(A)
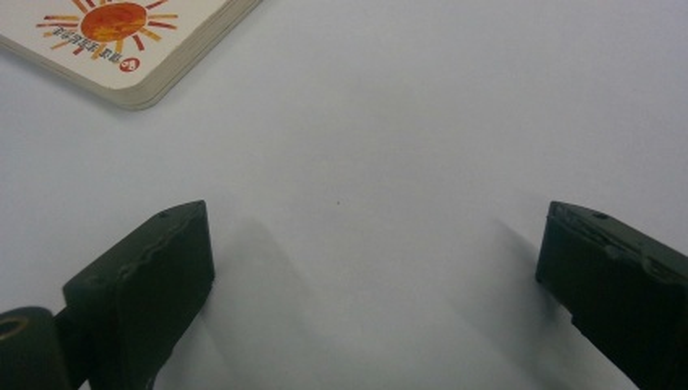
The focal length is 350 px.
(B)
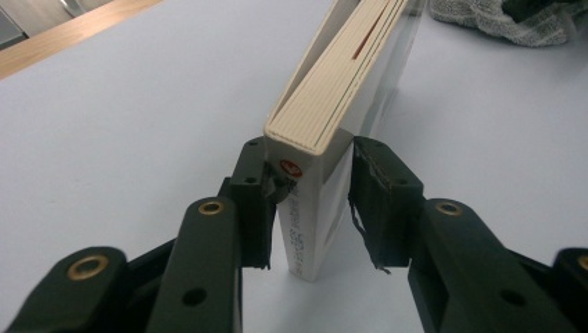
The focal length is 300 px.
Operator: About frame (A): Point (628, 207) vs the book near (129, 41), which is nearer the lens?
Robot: point (628, 207)
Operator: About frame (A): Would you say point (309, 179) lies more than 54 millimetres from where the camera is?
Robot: yes
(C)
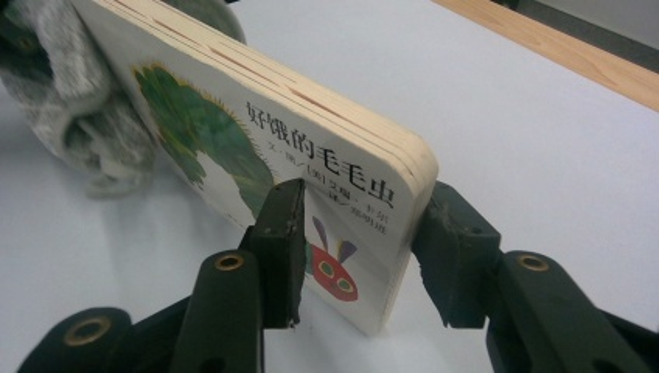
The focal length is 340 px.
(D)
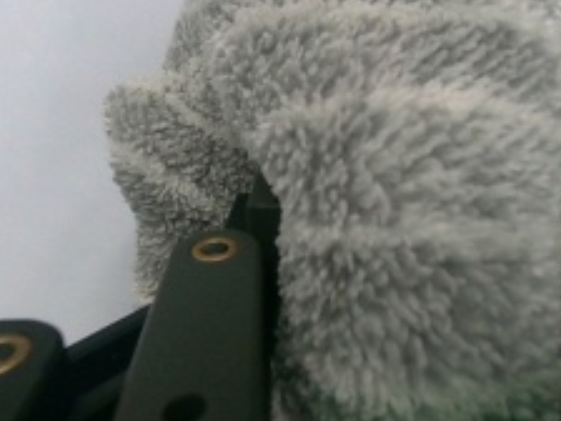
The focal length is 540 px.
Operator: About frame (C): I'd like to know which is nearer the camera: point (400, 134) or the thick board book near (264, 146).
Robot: point (400, 134)
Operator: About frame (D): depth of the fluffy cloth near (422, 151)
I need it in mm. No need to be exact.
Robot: 63
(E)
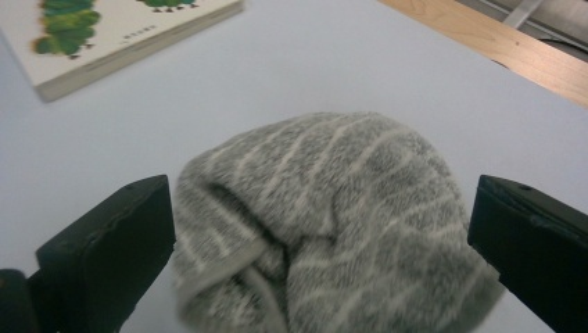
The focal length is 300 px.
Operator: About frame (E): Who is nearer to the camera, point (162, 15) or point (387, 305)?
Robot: point (387, 305)
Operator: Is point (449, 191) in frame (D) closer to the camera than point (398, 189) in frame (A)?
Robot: yes
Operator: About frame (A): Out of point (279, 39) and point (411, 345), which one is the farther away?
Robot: point (279, 39)
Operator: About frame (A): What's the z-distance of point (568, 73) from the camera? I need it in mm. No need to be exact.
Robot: 135
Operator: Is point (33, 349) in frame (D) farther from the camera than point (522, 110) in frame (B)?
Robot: no
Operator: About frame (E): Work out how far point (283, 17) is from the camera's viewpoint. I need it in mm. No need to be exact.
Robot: 272
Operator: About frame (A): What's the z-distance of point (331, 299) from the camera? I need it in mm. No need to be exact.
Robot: 95
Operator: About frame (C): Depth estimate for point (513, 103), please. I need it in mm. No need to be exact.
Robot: 275
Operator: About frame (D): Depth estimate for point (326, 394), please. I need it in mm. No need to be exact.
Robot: 69
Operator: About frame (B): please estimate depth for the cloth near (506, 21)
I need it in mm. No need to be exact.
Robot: 270
